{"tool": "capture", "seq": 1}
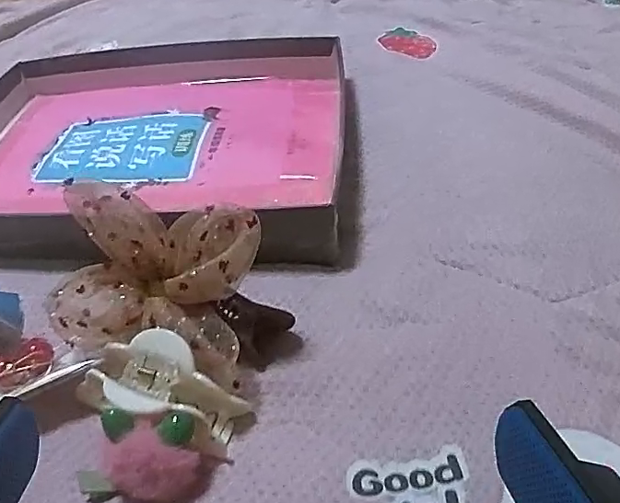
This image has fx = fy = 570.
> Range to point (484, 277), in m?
0.287
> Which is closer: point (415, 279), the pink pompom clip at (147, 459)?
pink pompom clip at (147, 459)
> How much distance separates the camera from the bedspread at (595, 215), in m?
0.320
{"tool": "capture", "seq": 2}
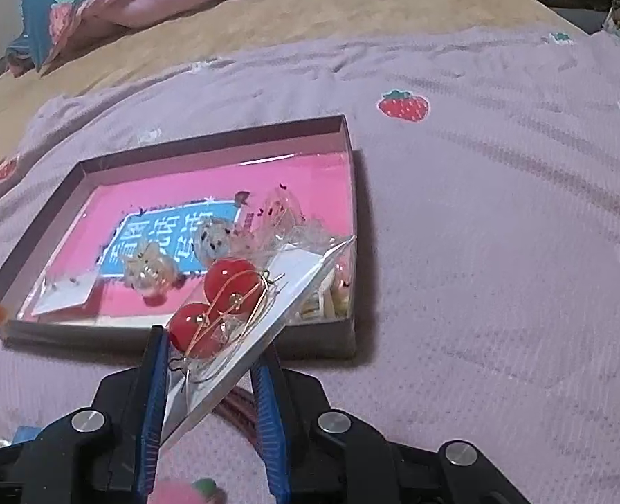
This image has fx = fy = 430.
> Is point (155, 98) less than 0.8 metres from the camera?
Yep
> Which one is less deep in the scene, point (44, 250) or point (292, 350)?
point (292, 350)
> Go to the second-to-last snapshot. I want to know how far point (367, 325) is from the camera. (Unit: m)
0.271
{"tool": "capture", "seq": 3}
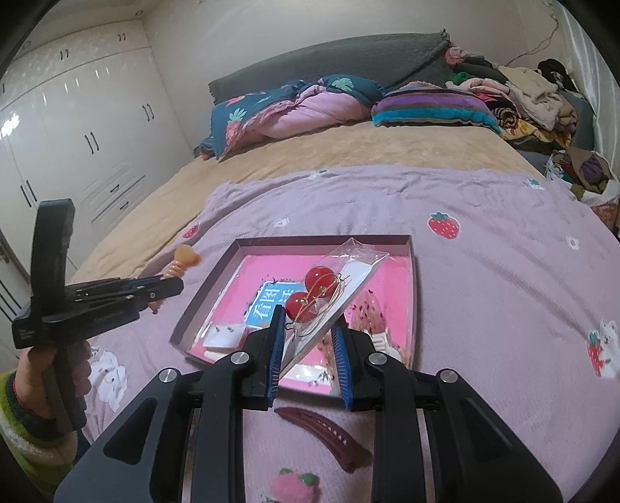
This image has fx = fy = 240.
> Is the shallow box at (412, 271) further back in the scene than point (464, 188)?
Nope
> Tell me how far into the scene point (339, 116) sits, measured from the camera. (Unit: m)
1.077
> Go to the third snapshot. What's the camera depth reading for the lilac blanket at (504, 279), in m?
0.243
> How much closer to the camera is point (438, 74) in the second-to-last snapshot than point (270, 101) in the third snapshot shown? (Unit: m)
0.588
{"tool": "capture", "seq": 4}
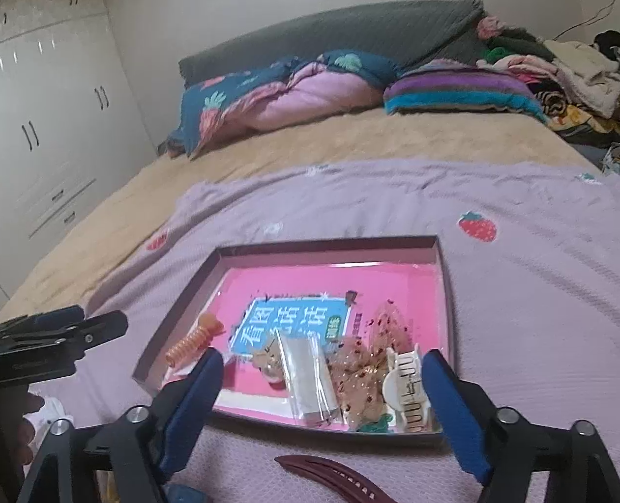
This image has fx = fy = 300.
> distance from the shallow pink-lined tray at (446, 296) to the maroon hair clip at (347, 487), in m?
0.189
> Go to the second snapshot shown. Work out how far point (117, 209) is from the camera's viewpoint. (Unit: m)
0.407
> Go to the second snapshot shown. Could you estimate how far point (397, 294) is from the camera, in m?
0.276
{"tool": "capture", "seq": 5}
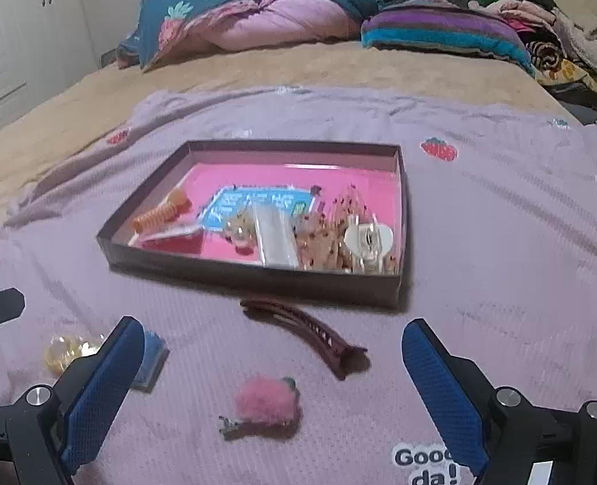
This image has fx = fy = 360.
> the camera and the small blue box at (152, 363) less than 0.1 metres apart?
Nope
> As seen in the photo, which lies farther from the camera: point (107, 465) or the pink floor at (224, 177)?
pink floor at (224, 177)
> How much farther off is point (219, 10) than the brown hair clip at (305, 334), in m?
0.827
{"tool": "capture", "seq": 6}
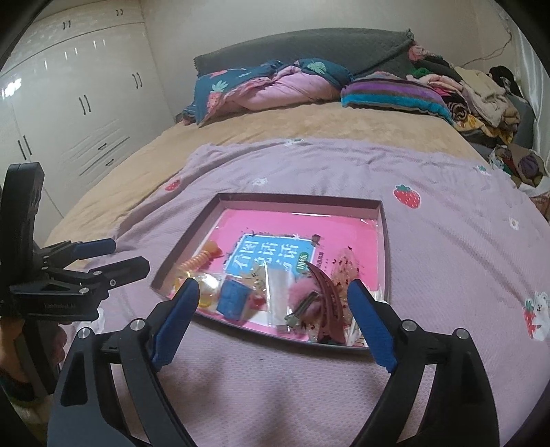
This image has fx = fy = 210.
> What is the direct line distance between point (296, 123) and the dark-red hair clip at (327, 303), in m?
0.784
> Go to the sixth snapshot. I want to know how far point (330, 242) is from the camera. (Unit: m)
0.308
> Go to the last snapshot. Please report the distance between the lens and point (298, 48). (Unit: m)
1.369
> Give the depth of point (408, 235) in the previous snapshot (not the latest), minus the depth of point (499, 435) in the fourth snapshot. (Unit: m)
0.291
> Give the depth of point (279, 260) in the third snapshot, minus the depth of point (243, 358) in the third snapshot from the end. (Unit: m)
0.110
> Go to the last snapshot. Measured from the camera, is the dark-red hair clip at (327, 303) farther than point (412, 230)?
Nope
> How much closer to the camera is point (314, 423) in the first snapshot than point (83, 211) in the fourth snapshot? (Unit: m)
1.648
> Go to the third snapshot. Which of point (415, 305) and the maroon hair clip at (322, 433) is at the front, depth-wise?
maroon hair clip at (322, 433)
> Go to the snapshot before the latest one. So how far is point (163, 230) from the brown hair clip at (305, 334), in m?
0.203
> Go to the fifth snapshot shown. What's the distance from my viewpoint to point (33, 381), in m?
0.236
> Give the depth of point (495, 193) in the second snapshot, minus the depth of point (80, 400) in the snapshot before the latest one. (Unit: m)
0.249
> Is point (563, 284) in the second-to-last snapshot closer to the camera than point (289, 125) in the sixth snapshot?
Yep
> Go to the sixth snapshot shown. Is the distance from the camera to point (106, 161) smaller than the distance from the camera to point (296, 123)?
Nope
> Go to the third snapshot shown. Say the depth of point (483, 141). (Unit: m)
0.623
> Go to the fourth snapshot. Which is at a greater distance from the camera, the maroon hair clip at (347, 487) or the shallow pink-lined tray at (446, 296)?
shallow pink-lined tray
